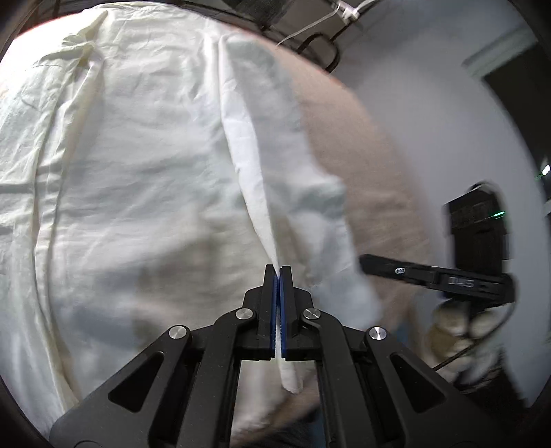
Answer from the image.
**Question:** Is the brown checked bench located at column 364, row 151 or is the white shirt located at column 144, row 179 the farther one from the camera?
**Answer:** The brown checked bench.

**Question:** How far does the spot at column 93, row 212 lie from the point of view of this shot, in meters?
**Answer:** 0.094m.

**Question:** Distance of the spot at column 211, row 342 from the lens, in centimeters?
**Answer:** 6.6cm.

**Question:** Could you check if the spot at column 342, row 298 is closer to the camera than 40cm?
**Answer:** Yes.

